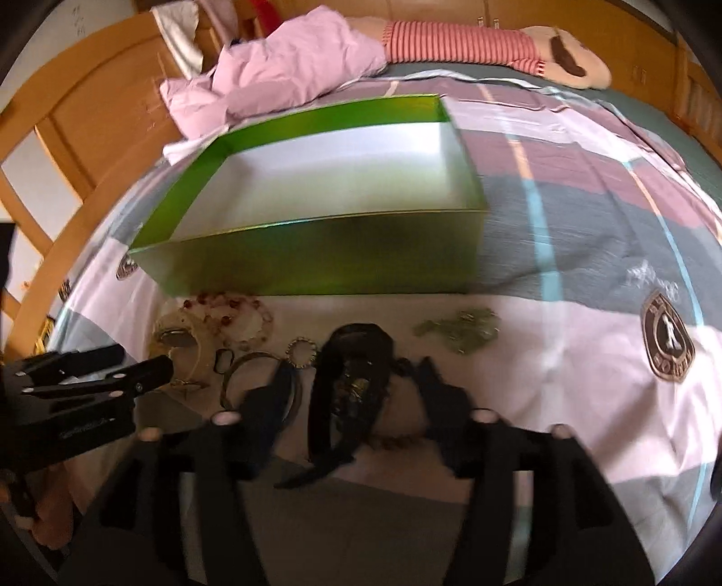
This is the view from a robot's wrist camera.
- How far into the scene is the patterned sheet at 587,226, counting from the camera?
- ~18.3 centimeters
- Find the real distance, not the image one, between the pink quilt at 289,68 and the patterned sheet at 587,226.
- ~61.2 centimeters
- Which object, the spot at 472,308 or the pink quilt at 289,68, has more distance to the camera?
- the pink quilt at 289,68
- What's the z-distance of the spot at 540,298 from the camera?
- ~15.7 centimeters
- camera to the spot at 404,472 distance pls
- ~12.4 centimeters
